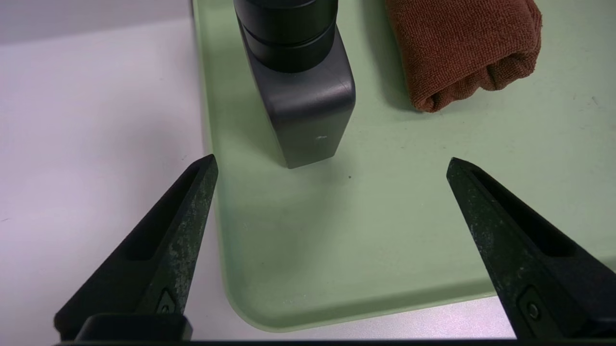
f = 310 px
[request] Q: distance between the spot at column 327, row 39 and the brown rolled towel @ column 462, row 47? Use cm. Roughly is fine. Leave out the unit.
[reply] 11
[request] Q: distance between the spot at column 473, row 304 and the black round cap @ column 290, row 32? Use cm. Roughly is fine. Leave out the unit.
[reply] 20
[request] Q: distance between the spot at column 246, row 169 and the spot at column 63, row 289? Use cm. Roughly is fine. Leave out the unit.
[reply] 14
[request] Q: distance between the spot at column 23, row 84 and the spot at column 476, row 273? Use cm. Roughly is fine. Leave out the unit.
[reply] 34
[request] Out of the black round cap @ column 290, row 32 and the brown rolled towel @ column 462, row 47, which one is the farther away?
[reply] brown rolled towel
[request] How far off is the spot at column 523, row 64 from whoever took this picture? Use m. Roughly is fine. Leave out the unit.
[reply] 0.17
